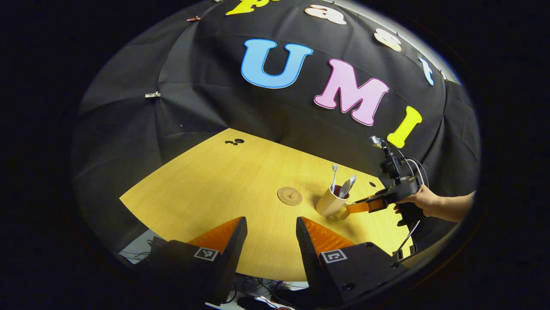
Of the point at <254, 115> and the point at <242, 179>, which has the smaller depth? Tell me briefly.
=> Going with the point at <242, 179>.
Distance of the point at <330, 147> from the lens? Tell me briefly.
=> About 0.752 m.
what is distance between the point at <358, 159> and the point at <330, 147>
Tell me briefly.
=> About 0.218 m, straight-line.
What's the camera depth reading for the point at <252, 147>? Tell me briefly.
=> Approximately 0.698 m.
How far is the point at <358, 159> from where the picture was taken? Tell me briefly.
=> Maybe 0.751 m.
